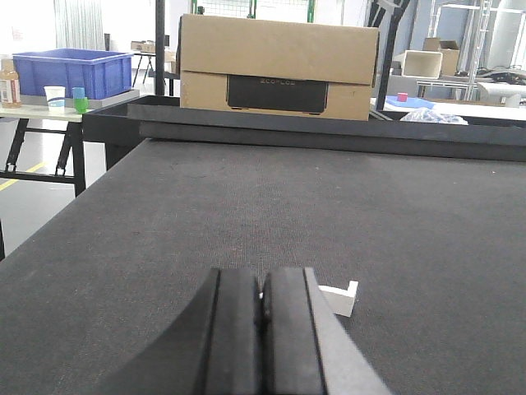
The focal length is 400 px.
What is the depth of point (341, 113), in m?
0.985
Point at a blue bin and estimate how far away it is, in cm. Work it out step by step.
Pixel: (73, 70)
Endpoints: (16, 70), (131, 76)
Size in the image = sqrt((131 - 16)**2 + (76 - 70)**2) = 115 px
Actual size ~ 45.7 cm
Depth = focal length * actual size / size in the image = 400 * 45.7 / 115 = 159.0 cm
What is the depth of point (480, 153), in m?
0.990
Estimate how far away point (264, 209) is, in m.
0.612
